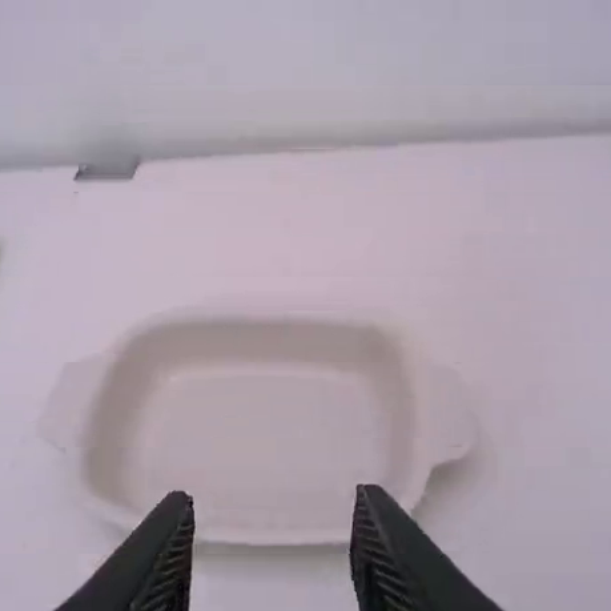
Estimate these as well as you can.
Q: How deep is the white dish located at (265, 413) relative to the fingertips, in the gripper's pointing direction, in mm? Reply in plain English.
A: Along where the gripper points, the separation between its tips and the white dish located at (265, 413) is 202 mm.
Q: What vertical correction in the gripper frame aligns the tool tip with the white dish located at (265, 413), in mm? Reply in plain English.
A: The gripper's vertical error to the white dish located at (265, 413), expressed in its own frame, is 121 mm down.
